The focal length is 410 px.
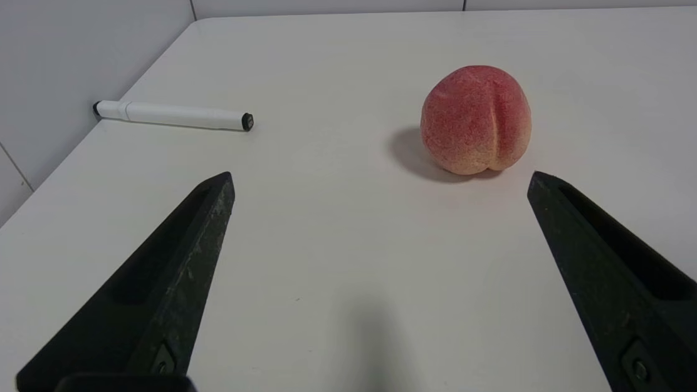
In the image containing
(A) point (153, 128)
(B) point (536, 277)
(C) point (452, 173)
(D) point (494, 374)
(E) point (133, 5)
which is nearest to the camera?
(D) point (494, 374)

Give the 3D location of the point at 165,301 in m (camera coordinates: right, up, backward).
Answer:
(-0.034, -0.020, -0.076)

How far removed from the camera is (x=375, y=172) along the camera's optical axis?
35.3 cm

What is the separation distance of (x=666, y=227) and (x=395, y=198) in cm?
19.9

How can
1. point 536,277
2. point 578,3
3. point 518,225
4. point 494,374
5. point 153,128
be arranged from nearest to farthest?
point 494,374 < point 536,277 < point 518,225 < point 153,128 < point 578,3

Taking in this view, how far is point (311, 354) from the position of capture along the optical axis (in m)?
0.242

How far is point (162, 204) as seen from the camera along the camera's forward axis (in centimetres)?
34.1

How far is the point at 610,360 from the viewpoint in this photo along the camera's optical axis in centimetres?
8.7

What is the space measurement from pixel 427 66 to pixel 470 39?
9.4 cm

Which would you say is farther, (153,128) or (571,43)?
(571,43)

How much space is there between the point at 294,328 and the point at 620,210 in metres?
0.259

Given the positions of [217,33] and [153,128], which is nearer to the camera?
[153,128]

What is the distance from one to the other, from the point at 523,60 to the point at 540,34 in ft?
0.264

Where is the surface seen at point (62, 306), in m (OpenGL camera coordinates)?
(-0.197, -0.076, -0.275)

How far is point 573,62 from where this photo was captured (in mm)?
470

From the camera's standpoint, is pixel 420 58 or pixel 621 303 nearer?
pixel 621 303

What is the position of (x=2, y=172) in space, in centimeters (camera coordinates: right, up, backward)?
(-29.7, 2.0, -34.3)

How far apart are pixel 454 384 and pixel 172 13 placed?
60.3 centimetres

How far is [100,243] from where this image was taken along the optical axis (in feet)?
1.026

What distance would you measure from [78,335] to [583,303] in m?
0.107

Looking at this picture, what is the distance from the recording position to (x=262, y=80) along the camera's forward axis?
0.480 m

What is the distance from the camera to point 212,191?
11.1 centimetres

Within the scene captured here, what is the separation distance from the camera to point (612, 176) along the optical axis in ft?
1.096
